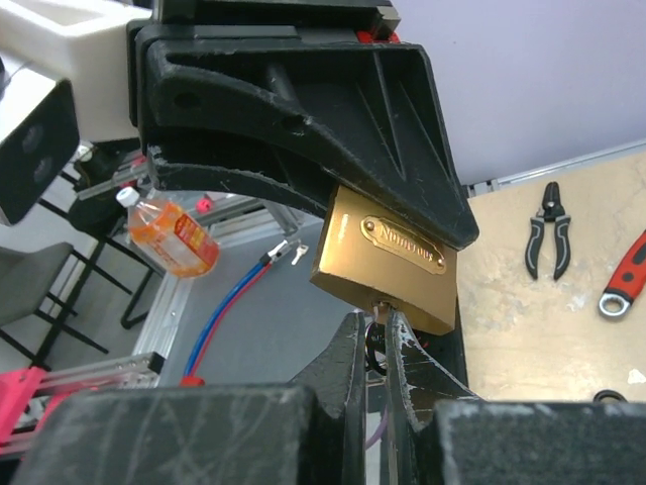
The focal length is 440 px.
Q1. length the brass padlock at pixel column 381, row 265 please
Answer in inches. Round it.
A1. About 2 in.

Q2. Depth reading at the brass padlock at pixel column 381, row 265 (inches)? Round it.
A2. About 6 in.

